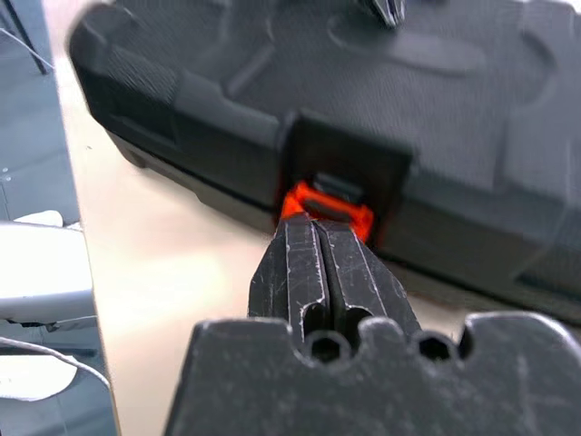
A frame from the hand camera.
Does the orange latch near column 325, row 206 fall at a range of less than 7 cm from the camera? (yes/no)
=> no
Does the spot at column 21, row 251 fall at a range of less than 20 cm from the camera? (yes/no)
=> no
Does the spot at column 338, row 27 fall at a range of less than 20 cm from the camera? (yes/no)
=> yes
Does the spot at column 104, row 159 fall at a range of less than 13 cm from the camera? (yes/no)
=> no
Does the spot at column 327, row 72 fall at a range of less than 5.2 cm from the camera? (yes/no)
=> no
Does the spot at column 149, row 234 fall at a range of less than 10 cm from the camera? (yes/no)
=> no
